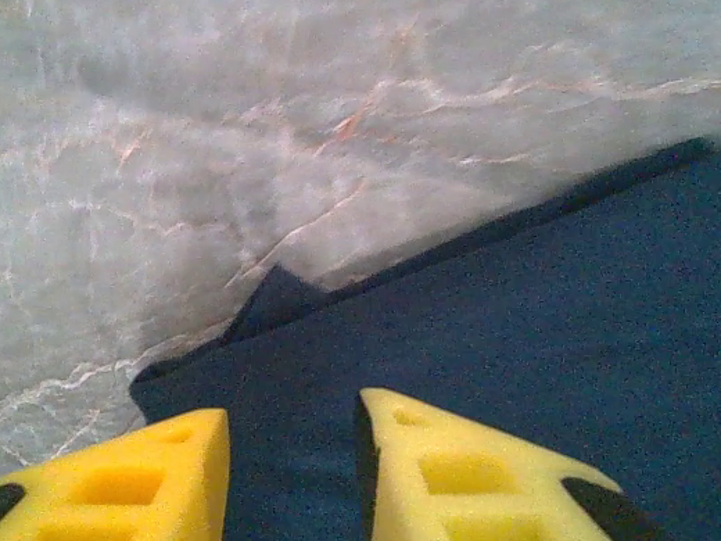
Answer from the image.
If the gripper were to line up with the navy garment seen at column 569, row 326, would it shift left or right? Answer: Right.
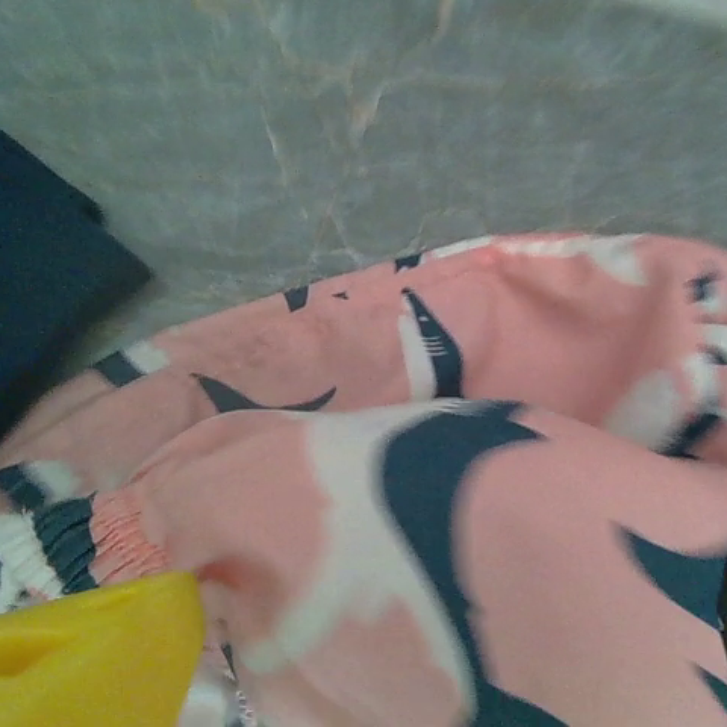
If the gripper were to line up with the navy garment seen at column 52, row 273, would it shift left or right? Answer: Left.
